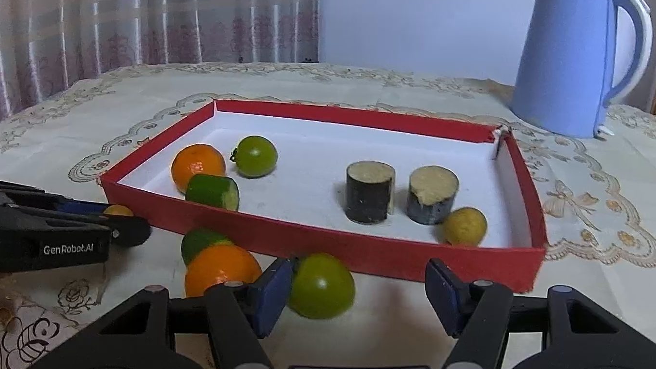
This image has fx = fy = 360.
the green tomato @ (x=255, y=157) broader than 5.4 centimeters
No.
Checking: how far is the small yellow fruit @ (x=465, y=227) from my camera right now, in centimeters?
Approx. 22.0 centimeters.
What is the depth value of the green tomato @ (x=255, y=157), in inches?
Approx. 11.3 inches.
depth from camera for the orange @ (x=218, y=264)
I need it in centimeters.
Approx. 15.9 centimeters.
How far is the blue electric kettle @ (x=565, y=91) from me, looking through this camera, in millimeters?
Approx. 433 millimeters.
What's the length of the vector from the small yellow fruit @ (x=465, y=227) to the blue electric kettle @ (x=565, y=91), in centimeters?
Approx. 34.1 centimeters.
